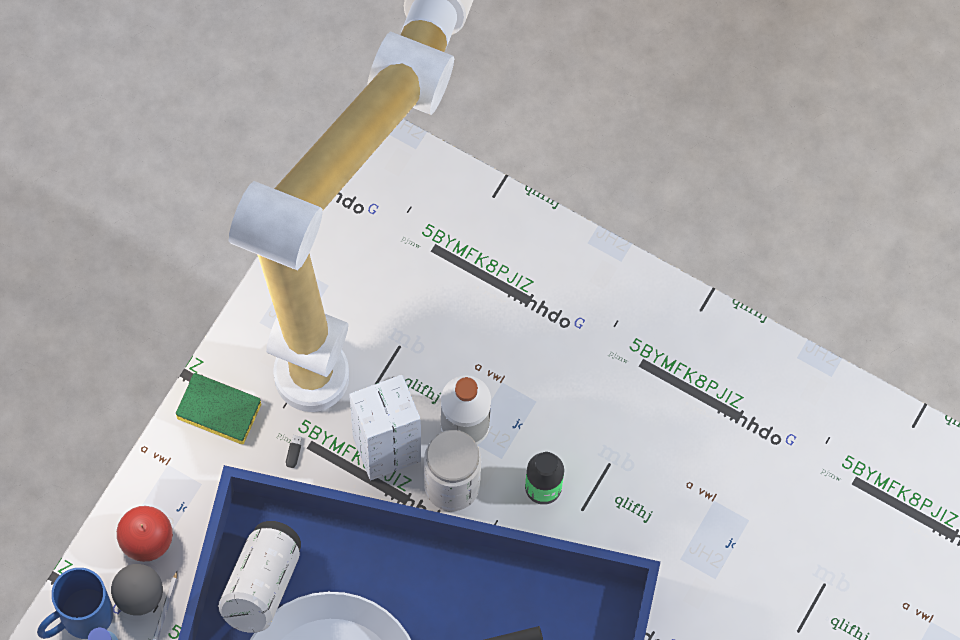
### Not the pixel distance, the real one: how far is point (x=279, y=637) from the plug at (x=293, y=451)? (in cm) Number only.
26

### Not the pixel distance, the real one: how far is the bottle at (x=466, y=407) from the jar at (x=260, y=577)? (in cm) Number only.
35

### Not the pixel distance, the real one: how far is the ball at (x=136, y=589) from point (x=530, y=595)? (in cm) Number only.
53

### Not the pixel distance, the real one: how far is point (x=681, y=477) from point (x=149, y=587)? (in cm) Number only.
74

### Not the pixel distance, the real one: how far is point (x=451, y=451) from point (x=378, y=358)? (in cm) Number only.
25

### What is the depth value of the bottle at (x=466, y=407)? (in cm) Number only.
412

